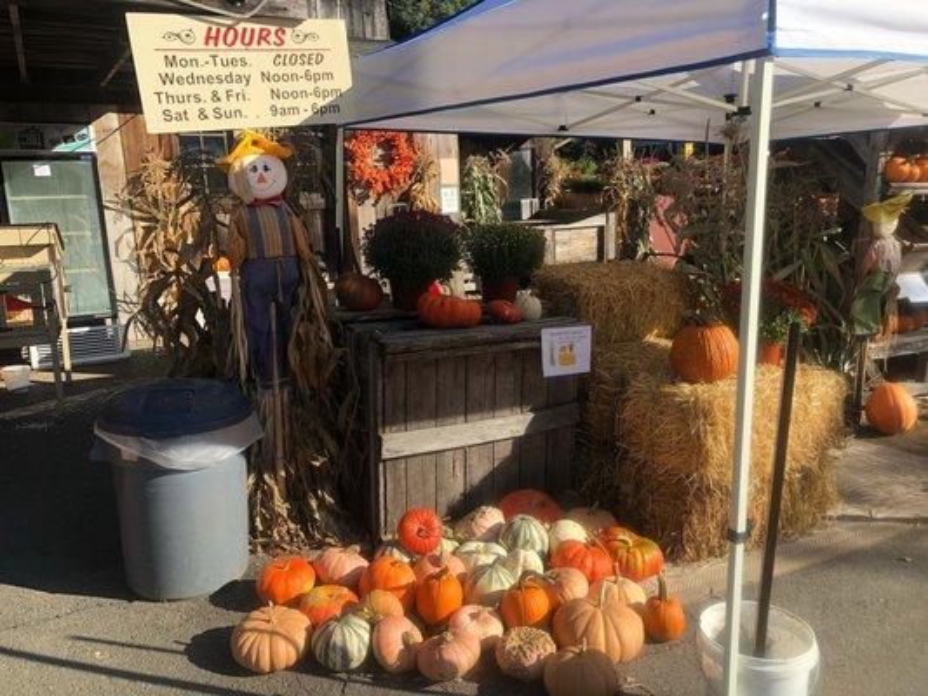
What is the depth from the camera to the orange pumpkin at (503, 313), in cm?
393.8
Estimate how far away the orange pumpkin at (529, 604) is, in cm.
301.8
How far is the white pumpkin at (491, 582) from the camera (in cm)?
317.0
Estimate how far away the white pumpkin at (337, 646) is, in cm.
289.1
